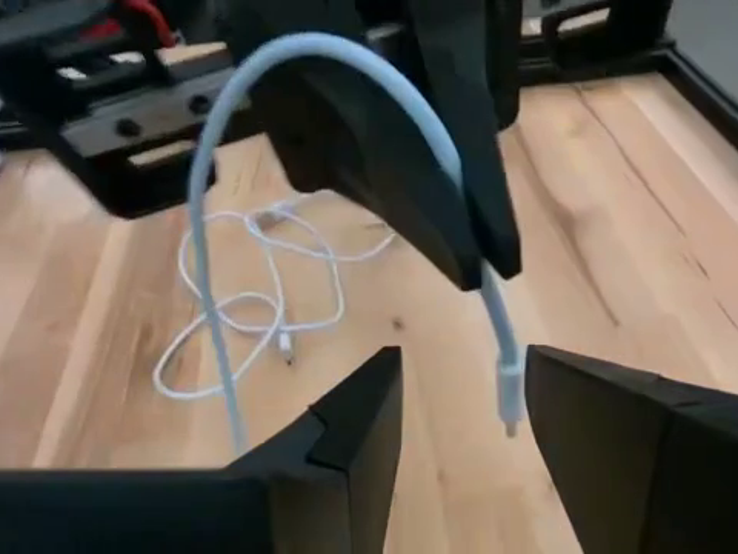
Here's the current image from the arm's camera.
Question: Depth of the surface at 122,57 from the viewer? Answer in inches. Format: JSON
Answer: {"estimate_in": 5.7}

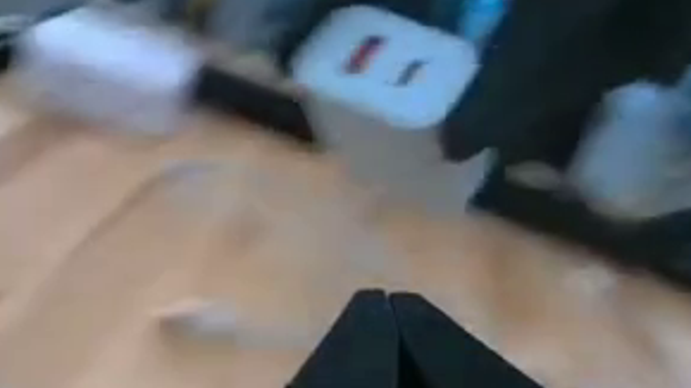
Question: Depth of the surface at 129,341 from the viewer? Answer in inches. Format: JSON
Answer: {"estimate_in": 13.4}

